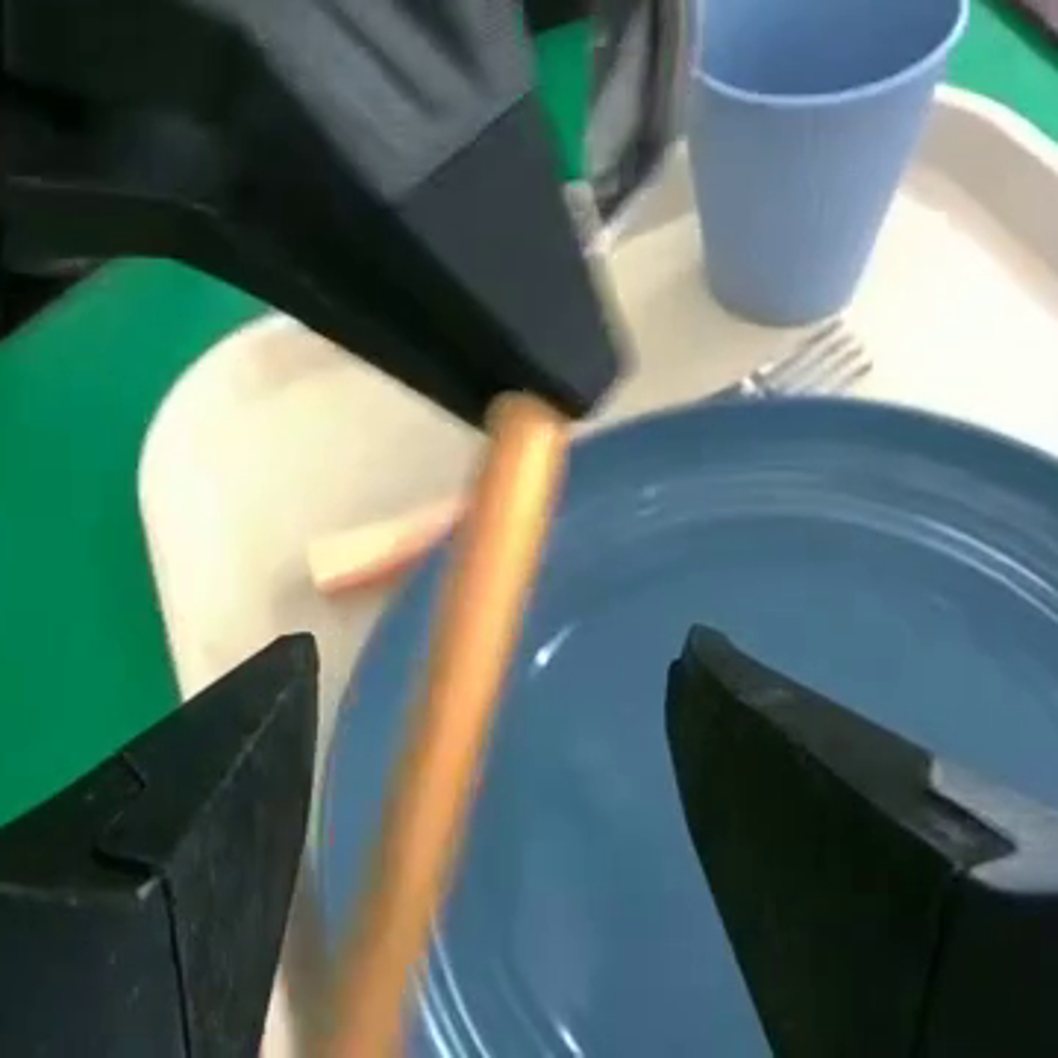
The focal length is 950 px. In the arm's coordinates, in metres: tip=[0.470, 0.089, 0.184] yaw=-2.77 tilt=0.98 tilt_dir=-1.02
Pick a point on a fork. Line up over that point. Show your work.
Fork: pixel (809, 362)
Spot straight below the gripper: (515, 687)
Error right in the picture ≈ 0.084 m
Error up in the picture ≈ 0.191 m
Picture right, in the arm's axes = (cos(yaw), sin(yaw)) = (cos(-2.77), sin(-2.77)) = (-0.932, -0.363)
Picture up, in the arm's axes = (-sin(yaw), cos(yaw)) = (0.363, -0.932)
Move = error right * picture right + error up * picture up = 0.084 * (-0.932, -0.363) + 0.191 * (0.363, -0.932) = (-0.009, -0.209) m
Goal = tip + move = (0.470, 0.089) + (-0.009, -0.209) = (0.461, -0.120) m
Length of the move = sqrt((-0.009)^2 + (-0.209)^2) = 0.209 m
Lined up already (within 0.02 m)? 0.209 >= 0.02, so no
